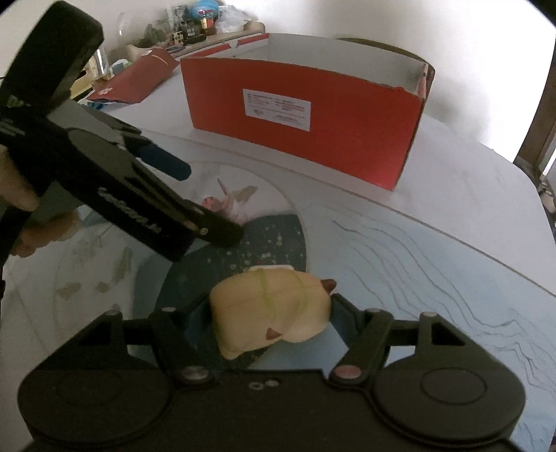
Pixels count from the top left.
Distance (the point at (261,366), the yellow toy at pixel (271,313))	0.06 m.
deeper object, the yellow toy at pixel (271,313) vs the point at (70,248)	The point at (70,248).
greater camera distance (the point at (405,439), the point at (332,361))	The point at (332,361).
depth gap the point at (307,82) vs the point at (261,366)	0.05 m.
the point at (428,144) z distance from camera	0.31 m.
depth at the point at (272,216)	0.23 m.
